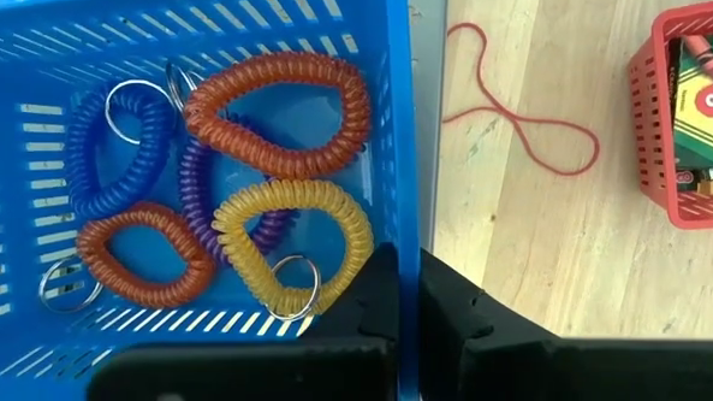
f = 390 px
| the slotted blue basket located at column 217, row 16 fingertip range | 104 mm |
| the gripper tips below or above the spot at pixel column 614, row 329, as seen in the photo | above |
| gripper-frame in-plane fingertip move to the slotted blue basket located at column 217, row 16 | left: 62 mm and up: 66 mm |
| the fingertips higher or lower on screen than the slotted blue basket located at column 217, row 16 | lower |
